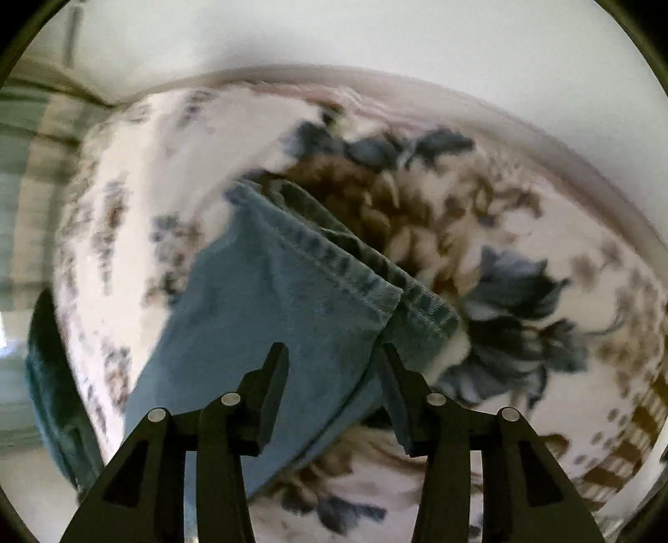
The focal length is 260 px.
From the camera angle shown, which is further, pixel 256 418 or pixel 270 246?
pixel 270 246

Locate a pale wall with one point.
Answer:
(334,33)

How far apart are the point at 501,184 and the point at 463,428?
0.134 metres

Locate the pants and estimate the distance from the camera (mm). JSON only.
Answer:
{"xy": [272, 301], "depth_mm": 175}

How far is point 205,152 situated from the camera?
228 mm

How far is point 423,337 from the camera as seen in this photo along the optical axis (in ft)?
0.463

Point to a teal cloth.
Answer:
(54, 396)

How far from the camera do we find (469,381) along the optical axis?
0.130m

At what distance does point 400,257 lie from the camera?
149 mm

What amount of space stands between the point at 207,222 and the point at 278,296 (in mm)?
113

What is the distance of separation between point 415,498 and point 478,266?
172 millimetres

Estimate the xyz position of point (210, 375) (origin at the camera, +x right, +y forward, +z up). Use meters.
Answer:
(-0.100, 0.185, -0.076)

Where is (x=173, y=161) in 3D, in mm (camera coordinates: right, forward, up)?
(-201, 254, 151)

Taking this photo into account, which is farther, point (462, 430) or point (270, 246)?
point (270, 246)

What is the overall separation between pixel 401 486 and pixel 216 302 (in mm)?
204

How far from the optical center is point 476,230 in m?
0.131

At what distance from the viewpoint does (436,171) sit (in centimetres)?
14.0

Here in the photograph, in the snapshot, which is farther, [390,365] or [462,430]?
[390,365]

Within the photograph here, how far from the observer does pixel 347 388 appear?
15.5 centimetres

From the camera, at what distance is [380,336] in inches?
5.89
